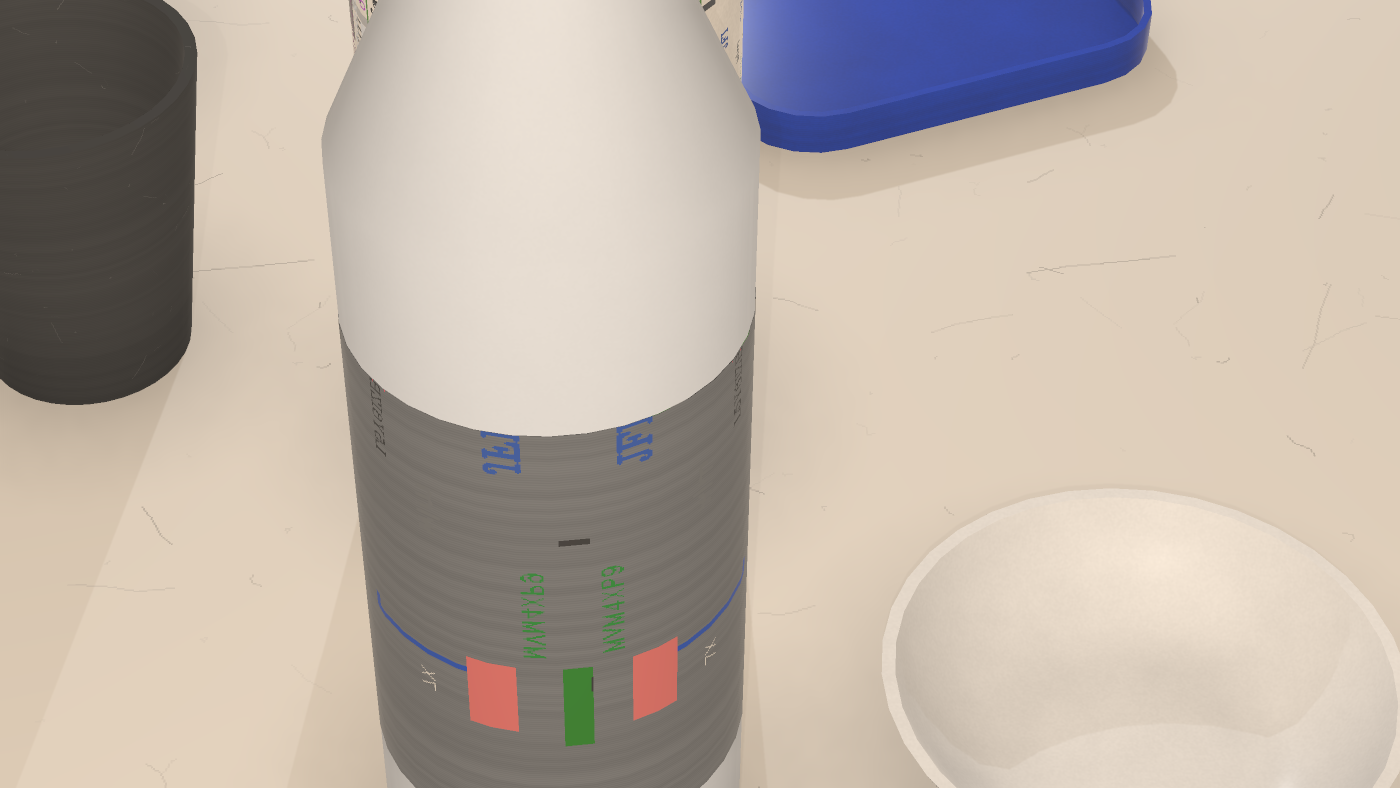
[INFO] the point at (x=1390, y=601) distance from viewpoint: 648 millimetres
[INFO] depth to the point at (x=104, y=77): 694 millimetres
[INFO] depth to the point at (x=616, y=310): 452 millimetres
[INFO] sensor-to-point at (x=753, y=704) distance: 622 millimetres
[INFO] 3D distance between the point at (x=104, y=77) and the point at (x=1370, y=749): 352 millimetres
